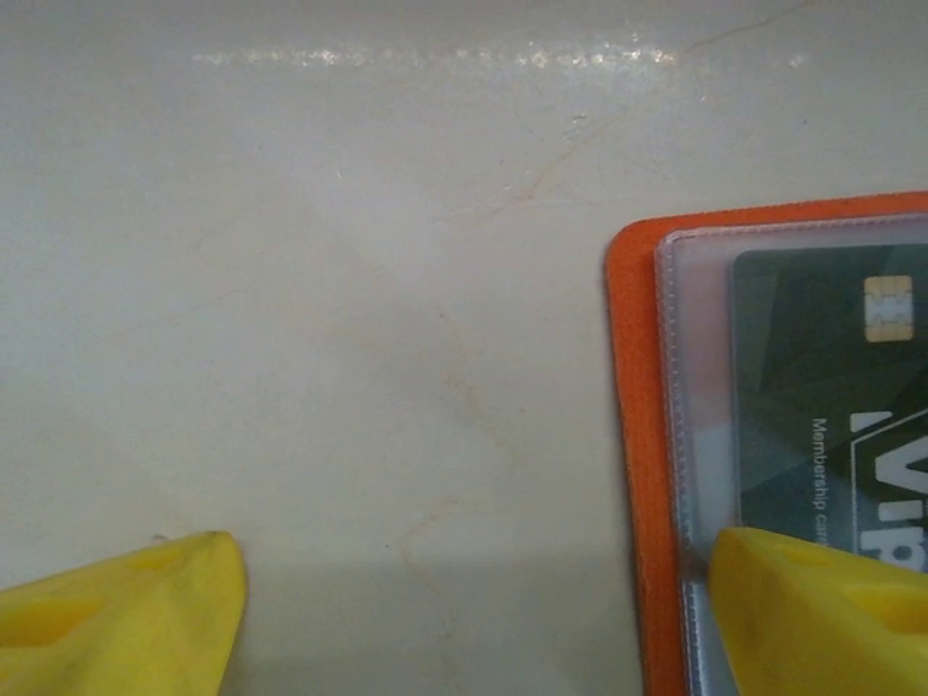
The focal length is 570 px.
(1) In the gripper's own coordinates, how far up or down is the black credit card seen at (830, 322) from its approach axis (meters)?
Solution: It's 0.034 meters up.
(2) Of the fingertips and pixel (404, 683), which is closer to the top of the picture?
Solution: The fingertips are closer to the top edge than pixel (404, 683).
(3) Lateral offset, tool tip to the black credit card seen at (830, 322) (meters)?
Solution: 0.060 meters to the right.
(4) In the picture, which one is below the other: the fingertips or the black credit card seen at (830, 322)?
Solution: The fingertips appear below the black credit card seen at (830, 322) in the picture.
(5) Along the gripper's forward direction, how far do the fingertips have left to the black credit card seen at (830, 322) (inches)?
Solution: Roughly 0.7 inches ahead of the tips.
